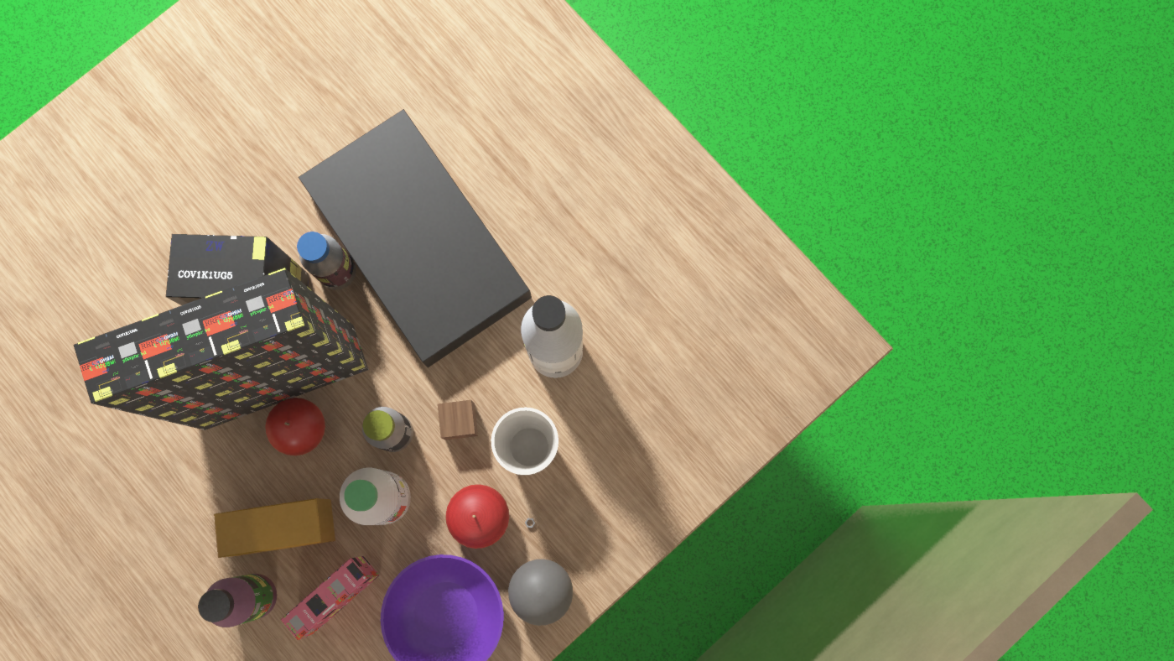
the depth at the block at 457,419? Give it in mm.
Around 1165 mm.

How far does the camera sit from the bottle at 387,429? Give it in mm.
Close to 1106 mm.

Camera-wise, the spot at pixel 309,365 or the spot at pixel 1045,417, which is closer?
The spot at pixel 309,365 is closer to the camera.

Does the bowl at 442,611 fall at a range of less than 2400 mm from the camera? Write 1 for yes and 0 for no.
1

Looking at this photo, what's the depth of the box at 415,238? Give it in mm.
Somewhere near 1191 mm.

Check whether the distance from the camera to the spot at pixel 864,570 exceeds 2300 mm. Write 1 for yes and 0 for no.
0

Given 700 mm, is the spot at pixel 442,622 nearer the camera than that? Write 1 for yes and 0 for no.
0

